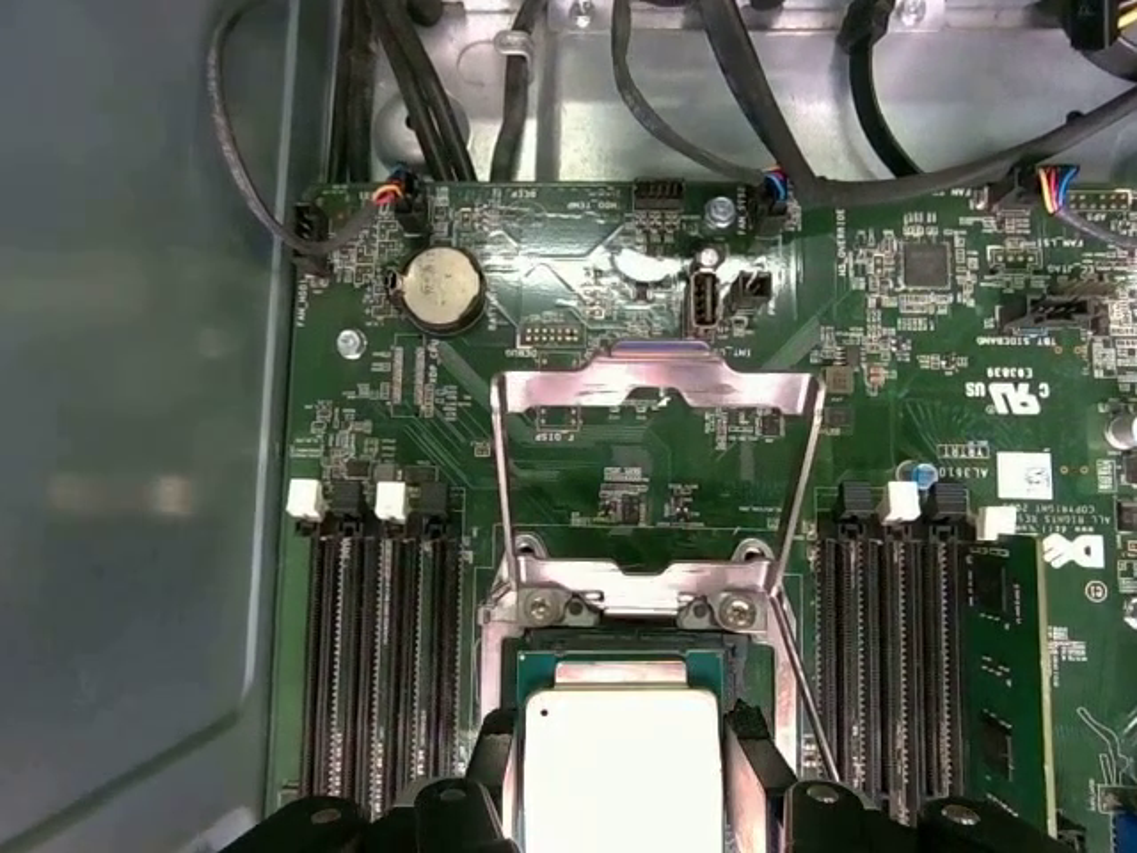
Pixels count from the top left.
1. How wide is the chip at pixel 926,258, for grasping purposes? Use a full sentence.
Edge to edge, the chip at pixel 926,258 spans 12 mm.
